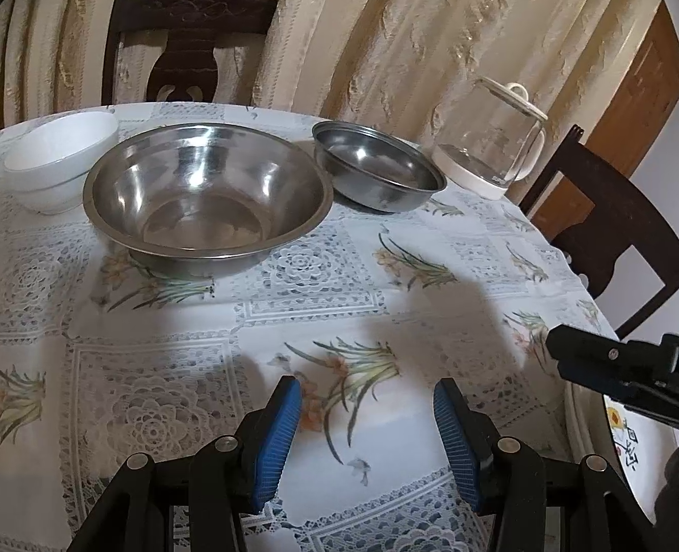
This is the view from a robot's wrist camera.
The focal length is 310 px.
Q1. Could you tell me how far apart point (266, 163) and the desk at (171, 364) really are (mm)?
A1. 159

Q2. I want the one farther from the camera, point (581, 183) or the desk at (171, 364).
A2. point (581, 183)

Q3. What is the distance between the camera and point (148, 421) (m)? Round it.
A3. 0.11

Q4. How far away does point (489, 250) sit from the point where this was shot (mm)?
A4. 335

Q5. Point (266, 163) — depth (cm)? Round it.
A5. 23

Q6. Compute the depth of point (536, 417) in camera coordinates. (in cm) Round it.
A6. 18

